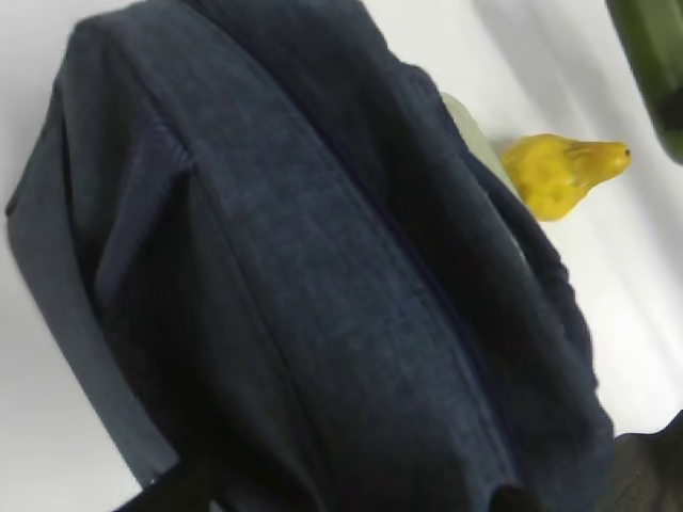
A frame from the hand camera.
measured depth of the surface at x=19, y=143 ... 281 mm
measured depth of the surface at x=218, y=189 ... 115 mm
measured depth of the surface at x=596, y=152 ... 328 mm
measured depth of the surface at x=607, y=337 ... 427 mm
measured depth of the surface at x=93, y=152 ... 143 mm
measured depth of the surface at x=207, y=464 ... 131 mm
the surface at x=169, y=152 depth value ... 116 mm
